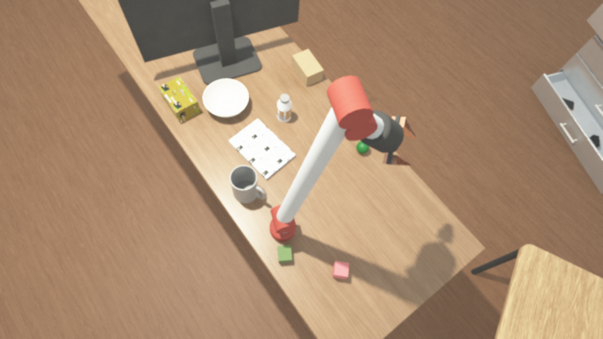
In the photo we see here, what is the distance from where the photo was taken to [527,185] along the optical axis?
7.166 feet

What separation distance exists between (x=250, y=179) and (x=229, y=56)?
1.515 ft

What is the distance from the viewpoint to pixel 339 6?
2.667 meters

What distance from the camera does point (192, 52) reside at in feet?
4.822

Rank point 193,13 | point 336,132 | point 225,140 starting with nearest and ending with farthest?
1. point 336,132
2. point 193,13
3. point 225,140

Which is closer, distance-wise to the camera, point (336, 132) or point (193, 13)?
point (336, 132)

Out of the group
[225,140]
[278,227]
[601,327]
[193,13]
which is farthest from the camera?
[601,327]

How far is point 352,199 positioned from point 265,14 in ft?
2.224

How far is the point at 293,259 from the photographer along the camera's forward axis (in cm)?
117.1

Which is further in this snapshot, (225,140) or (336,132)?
(225,140)

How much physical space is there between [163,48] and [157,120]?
39.05 inches

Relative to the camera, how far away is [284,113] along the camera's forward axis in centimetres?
131.6

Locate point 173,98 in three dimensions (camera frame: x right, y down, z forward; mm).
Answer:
(-415, -231, 1301)

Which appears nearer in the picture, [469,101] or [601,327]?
[601,327]

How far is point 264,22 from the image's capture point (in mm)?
1365

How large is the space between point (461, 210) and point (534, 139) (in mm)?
681

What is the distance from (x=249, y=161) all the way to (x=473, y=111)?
1.640m

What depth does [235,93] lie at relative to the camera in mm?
1389

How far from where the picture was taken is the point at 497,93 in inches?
96.09

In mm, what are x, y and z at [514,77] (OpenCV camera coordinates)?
(1333, -575, 2504)

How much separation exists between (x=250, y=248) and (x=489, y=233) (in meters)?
1.221

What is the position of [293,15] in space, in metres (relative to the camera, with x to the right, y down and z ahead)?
(-0.029, -0.535, 1.393)

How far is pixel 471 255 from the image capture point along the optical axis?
1211 mm
